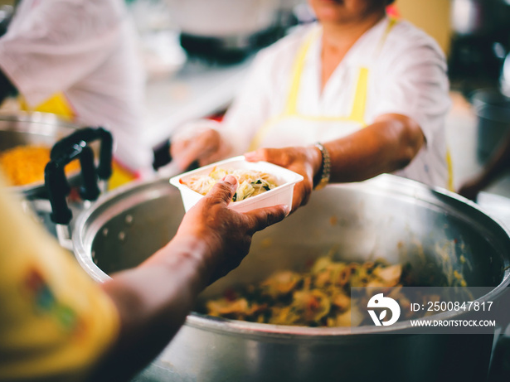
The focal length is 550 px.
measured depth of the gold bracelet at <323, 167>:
0.785 meters
